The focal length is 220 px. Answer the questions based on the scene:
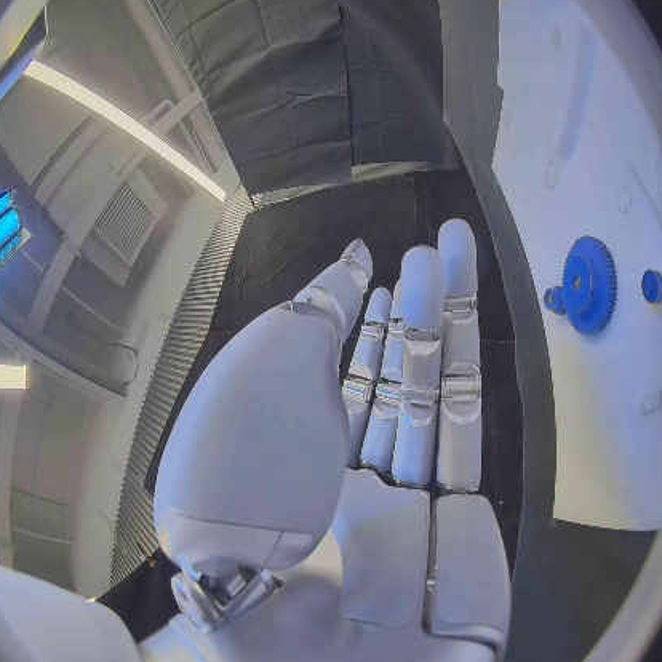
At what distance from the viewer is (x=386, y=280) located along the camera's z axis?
827 millimetres

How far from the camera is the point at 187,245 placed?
157.0 centimetres

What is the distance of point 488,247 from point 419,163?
54.7cm

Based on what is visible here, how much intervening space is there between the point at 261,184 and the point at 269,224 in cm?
23.6

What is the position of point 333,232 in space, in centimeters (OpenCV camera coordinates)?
(1.5, -38.6, 102.9)

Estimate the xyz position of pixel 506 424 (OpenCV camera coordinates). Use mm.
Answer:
(556, 228, 539)

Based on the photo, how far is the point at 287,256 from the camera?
41.98 inches

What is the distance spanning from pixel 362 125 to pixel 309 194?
466mm

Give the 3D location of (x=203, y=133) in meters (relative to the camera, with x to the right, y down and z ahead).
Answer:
(-1.466, -1.906, 1.919)

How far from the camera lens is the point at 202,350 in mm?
995

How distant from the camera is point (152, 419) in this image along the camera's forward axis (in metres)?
0.897

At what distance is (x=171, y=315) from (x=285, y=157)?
3.586 ft

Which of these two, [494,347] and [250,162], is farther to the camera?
[250,162]

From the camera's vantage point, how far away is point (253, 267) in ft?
3.698

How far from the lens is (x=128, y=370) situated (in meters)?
1.089

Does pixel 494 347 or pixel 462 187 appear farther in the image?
pixel 462 187

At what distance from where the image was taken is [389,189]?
1046 mm

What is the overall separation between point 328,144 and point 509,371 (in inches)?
46.08

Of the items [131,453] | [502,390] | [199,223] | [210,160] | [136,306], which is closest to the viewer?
[502,390]

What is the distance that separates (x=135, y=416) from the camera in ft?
3.072

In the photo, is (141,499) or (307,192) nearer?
(141,499)

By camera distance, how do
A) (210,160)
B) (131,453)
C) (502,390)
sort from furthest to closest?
(210,160) > (131,453) > (502,390)

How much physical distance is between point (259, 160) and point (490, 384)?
1.428 m
